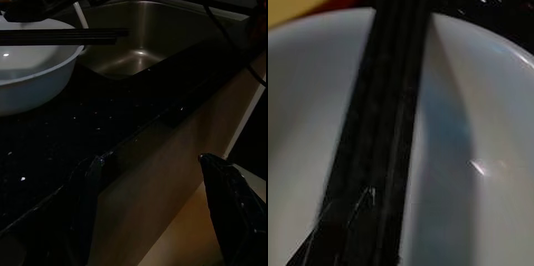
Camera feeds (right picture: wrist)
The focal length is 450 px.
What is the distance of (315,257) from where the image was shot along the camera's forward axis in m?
0.076

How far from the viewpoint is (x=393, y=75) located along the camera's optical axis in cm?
14.7

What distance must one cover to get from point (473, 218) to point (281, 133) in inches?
3.19

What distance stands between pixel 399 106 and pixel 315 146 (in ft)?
0.185

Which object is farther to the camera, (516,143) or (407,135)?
(516,143)

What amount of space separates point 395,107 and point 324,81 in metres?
0.051

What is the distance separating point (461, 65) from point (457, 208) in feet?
0.189

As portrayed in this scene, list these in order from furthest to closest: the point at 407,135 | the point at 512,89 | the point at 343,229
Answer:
the point at 512,89 > the point at 407,135 > the point at 343,229

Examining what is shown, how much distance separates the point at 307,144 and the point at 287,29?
0.045m

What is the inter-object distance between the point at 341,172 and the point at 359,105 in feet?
0.080

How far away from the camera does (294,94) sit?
0.175 meters

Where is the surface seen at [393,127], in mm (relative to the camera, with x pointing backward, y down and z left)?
(-133, -1, 2)

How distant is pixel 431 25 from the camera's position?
7.14 inches

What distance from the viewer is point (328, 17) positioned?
17.5cm

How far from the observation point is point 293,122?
0.178 metres

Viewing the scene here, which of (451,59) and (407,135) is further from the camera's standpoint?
(451,59)

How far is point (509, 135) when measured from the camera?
180 millimetres

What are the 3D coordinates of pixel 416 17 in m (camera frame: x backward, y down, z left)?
(-0.173, -0.044, -0.006)

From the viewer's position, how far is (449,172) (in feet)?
0.618

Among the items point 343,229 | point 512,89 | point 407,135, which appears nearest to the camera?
point 343,229

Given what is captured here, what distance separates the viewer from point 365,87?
14.2 cm

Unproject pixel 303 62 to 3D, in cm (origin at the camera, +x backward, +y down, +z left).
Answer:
(-17.3, -2.7, 3.7)
